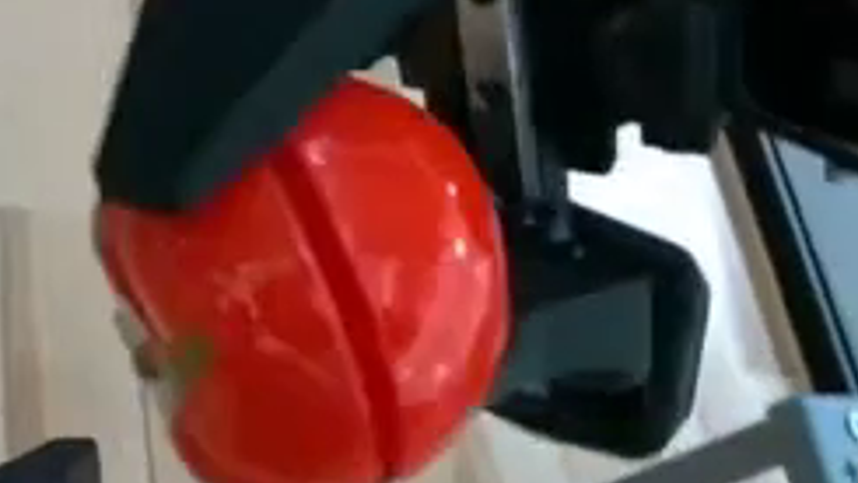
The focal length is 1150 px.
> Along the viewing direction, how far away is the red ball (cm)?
around 12.6 cm
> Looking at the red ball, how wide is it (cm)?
around 4.4 cm
